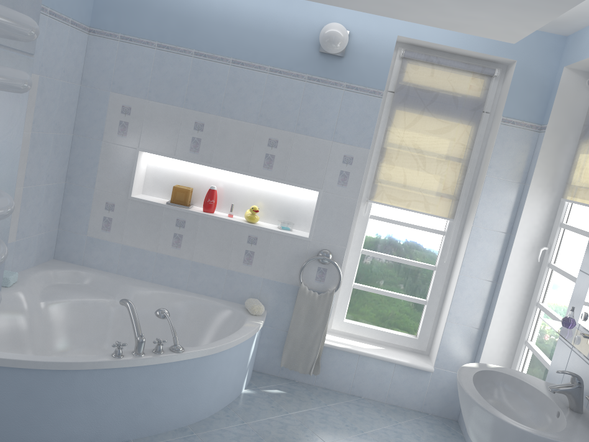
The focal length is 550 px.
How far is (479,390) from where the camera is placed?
237cm

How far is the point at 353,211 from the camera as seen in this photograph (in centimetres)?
365

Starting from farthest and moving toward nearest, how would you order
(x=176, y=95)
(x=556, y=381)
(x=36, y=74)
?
(x=176, y=95)
(x=36, y=74)
(x=556, y=381)

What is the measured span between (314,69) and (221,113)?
0.67 m

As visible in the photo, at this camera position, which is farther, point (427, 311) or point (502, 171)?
point (427, 311)

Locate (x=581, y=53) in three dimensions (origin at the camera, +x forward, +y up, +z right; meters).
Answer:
(3.10, 0.94, 1.62)

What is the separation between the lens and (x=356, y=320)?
3951 mm

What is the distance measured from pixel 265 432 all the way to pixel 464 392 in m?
1.39

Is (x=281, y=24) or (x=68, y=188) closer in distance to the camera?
(x=281, y=24)

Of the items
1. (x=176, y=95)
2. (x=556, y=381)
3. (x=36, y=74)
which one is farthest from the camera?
(x=176, y=95)

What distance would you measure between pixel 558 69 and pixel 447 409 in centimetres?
233

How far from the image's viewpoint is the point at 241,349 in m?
3.29

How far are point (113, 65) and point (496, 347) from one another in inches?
123

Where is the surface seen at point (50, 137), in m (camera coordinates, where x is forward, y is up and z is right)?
(3.48, 0.52, -1.54)

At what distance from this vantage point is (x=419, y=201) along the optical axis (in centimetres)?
377

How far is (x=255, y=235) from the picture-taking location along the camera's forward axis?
3.73 meters

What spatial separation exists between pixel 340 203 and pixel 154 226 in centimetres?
128

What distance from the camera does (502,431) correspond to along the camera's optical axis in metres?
1.93

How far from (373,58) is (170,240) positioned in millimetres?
1813

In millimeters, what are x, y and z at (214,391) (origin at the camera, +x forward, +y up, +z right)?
(3114, -963, -452)

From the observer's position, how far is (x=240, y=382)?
11.2 feet

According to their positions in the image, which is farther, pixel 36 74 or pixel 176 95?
pixel 176 95

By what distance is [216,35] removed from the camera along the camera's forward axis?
3581mm
